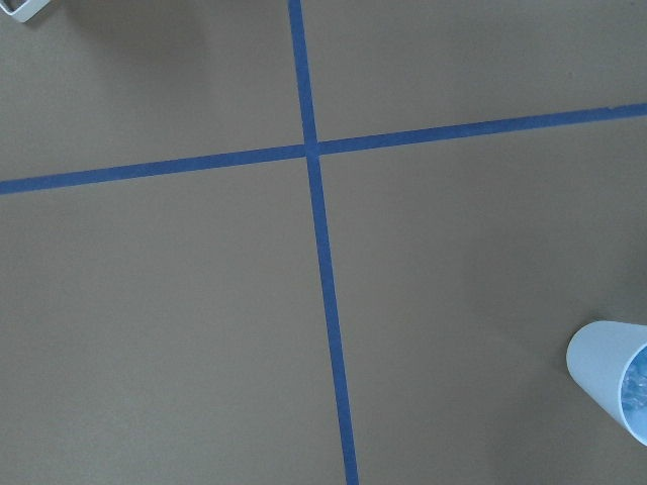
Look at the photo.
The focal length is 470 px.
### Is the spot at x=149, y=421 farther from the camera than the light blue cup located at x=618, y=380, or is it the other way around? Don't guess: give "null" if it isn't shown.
The spot at x=149, y=421.

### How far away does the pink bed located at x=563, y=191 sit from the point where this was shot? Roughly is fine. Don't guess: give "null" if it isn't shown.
null

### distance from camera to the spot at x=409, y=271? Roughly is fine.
37 centimeters.

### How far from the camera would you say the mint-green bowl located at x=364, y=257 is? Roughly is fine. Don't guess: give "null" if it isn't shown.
null

